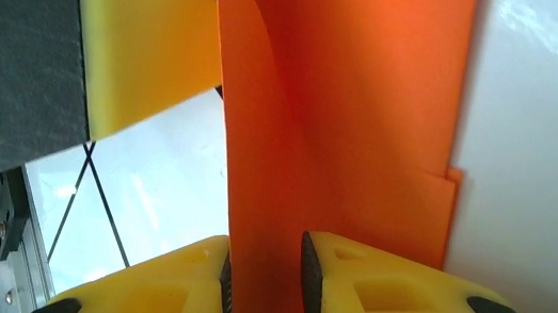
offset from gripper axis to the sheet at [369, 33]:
right 2.1 cm; up 4.5 cm
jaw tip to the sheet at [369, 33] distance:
5.3 cm
